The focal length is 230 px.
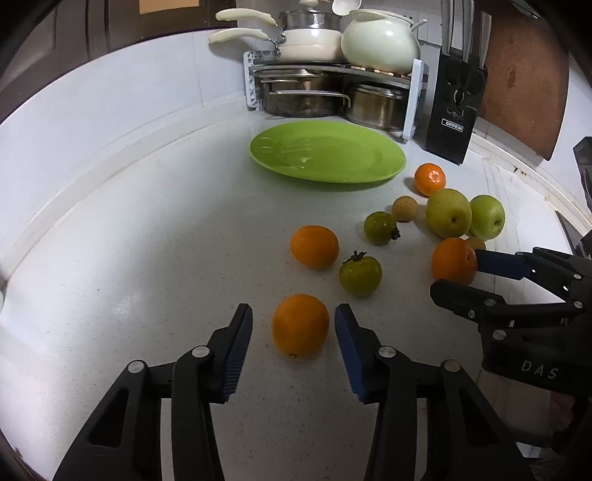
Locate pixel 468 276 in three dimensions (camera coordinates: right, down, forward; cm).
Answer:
(13.1, 1.9, 13.2)

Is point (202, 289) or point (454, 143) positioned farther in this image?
point (454, 143)

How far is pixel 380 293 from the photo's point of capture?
156 mm

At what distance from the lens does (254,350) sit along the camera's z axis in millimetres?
132

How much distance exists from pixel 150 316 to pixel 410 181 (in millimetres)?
323

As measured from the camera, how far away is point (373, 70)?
0.293 metres

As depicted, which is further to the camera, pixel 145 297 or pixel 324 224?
pixel 324 224

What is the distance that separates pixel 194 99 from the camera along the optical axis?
15.42 inches

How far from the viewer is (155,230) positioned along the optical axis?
208 mm

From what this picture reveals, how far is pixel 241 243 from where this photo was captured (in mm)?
192

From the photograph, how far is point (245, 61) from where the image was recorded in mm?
394

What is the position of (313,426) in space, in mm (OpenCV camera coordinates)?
(11, 98, 99)

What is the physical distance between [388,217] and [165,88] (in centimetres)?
48.0

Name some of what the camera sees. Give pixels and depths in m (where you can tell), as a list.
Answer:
- larger orange (454,261): 0.135 m
- black knife block (457,111): 0.261 m
- wooden board (525,85)
- empty green plate (328,152): 0.304 m

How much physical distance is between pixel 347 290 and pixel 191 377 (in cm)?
11.5

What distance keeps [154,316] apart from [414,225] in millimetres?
247

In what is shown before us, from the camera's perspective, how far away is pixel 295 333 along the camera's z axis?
0.113 metres

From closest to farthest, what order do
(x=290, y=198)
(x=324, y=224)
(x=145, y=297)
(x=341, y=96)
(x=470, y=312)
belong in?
(x=470, y=312), (x=145, y=297), (x=324, y=224), (x=290, y=198), (x=341, y=96)
